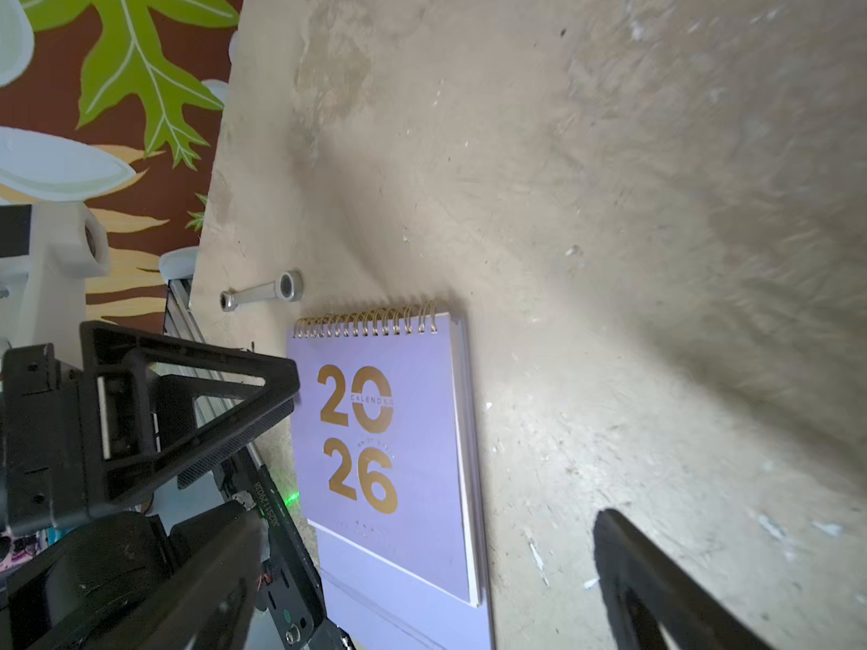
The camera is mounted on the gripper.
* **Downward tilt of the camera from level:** 51 deg
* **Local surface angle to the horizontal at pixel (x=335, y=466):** 2 deg
